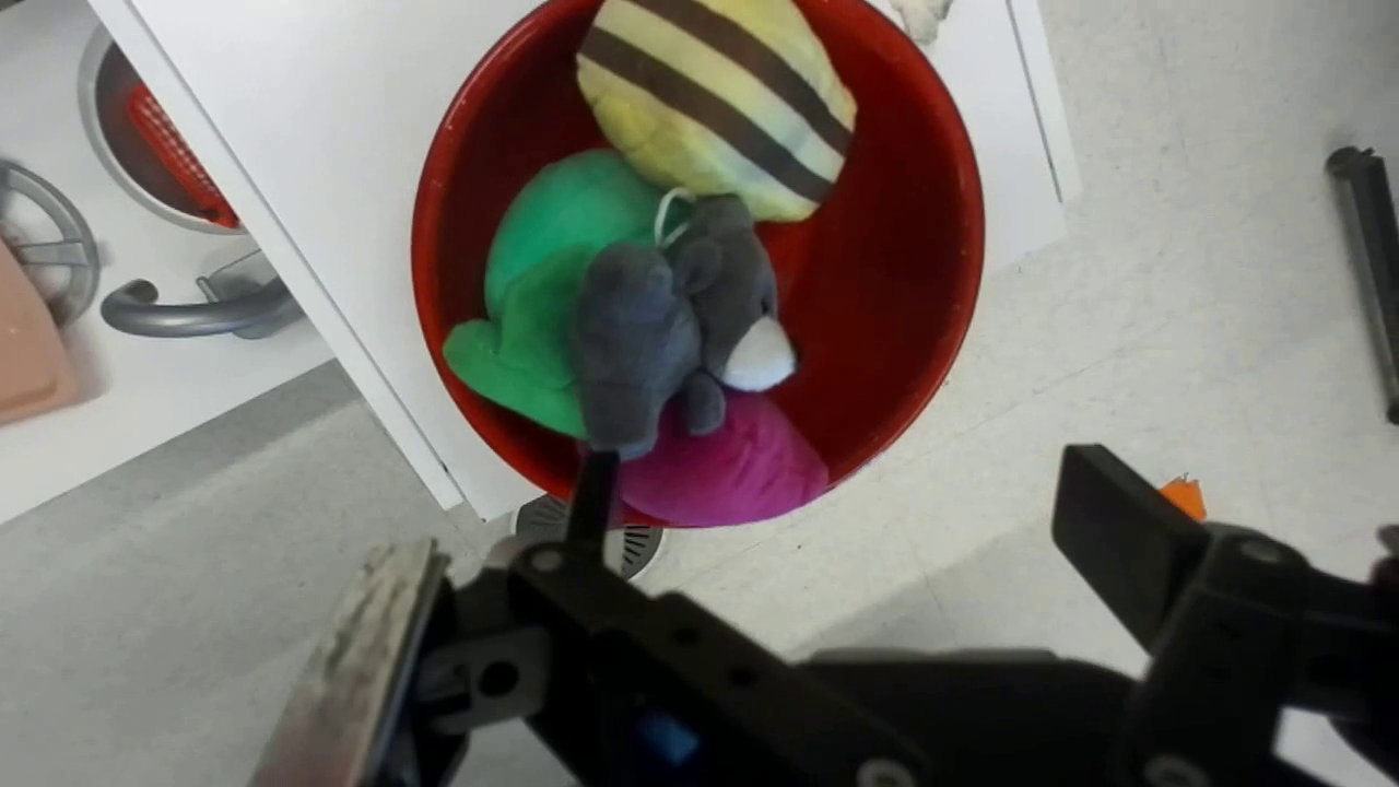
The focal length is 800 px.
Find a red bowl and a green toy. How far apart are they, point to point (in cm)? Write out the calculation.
Red bowl: pixel (877, 263), depth ≈ 25.8 cm
Green toy: pixel (585, 206), depth ≈ 20.9 cm
Offset across the image ≈ 8.7 cm
Depth offset = 25.8 − 20.9 = 4.9 cm
Distance = √(offset across the image² + depth offset²) = √(8.7² + 4.9²) = 10.0 cm
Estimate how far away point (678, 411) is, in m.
0.206
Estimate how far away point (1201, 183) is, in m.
1.165
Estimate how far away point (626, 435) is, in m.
0.192
